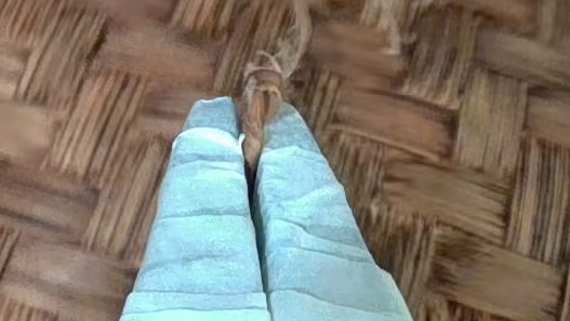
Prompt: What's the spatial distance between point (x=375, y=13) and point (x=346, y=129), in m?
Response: 0.031

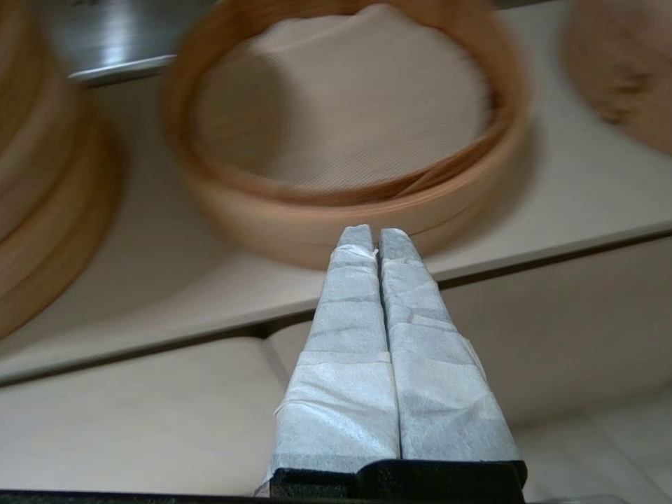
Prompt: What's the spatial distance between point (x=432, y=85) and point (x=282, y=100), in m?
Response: 0.124

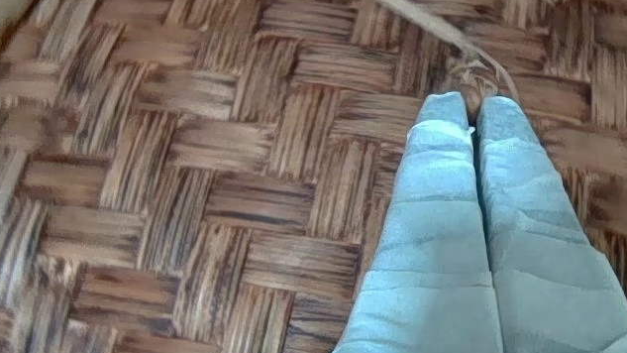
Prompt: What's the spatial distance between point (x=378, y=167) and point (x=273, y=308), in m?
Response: 0.044

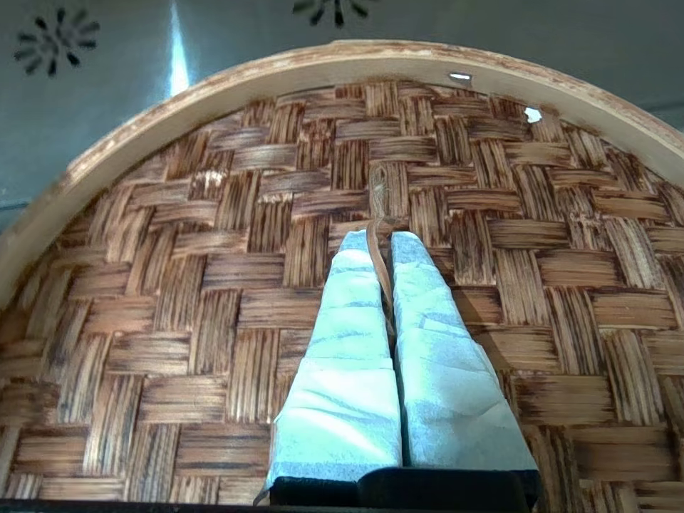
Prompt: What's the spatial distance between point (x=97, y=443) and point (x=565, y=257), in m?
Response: 0.161

